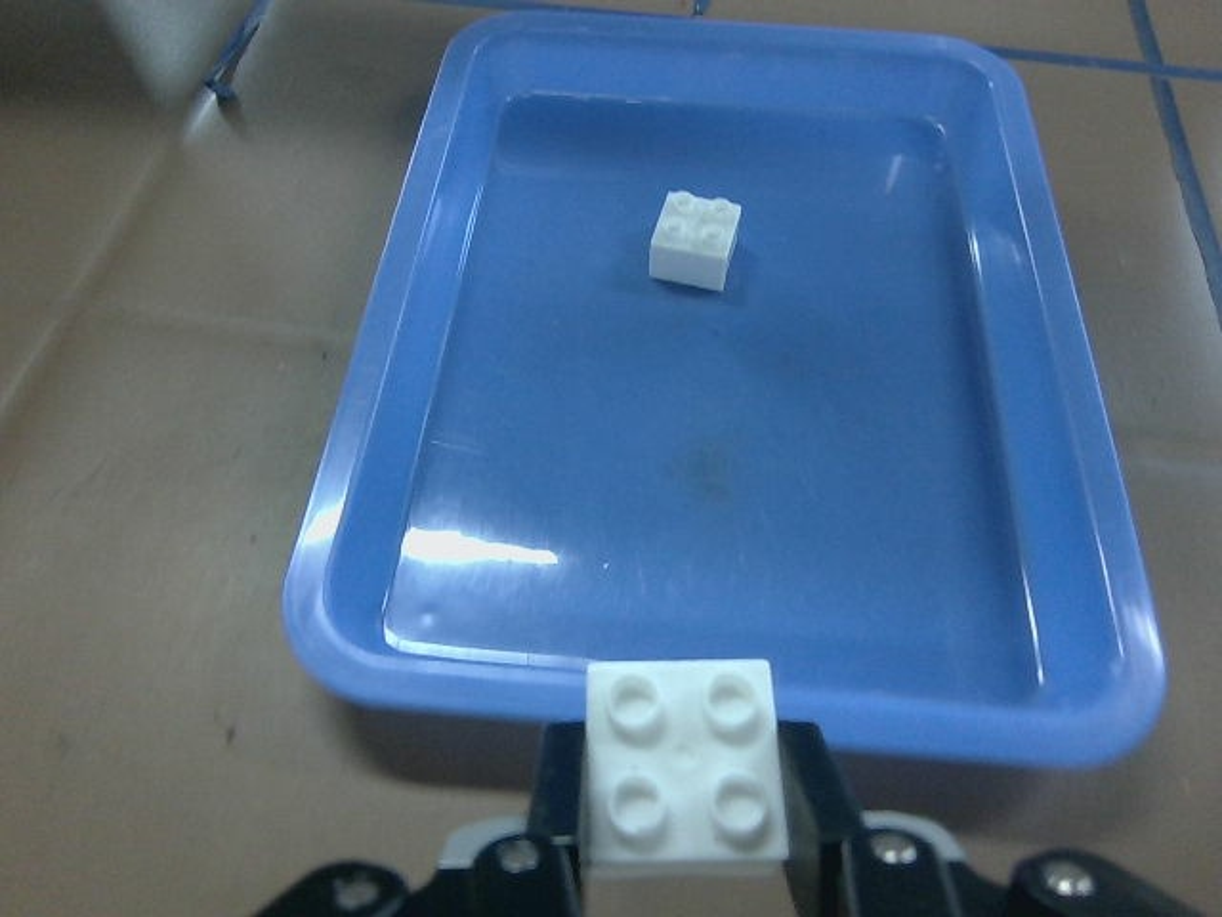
[request] As the camera sees it, how much left or right, up or down, and forward or back does the blue tray seen at (837, 469) need to travel to get to the white block seen at (694, 239)? In millimeters, please. No need to be exact. Count right and down and forward as positive. Format: JSON
[reply] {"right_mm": -50, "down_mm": -94, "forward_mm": 35}
[request] Is the white block seen at (694, 239) narrow enough to fit between gripper fingers that open to 69 mm? Format: JSON
[reply] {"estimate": true}
